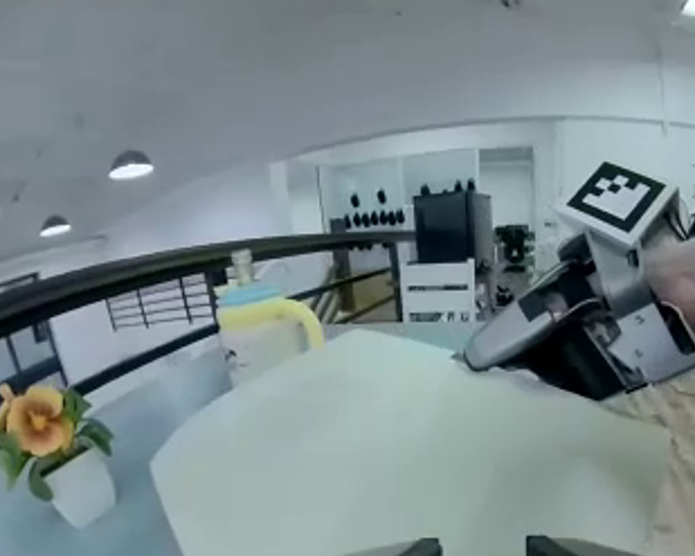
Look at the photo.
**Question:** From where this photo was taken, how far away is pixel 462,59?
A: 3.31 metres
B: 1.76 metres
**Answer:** A

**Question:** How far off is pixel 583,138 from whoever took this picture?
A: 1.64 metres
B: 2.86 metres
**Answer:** B

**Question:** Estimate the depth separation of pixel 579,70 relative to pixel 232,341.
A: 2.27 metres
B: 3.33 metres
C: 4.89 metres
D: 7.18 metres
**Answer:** A

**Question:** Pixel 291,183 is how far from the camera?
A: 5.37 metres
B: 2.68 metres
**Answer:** A

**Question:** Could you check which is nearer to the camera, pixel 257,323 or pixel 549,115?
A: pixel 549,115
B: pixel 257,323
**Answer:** B

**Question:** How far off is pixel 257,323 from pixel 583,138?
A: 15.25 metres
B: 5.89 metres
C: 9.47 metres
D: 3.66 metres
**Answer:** D

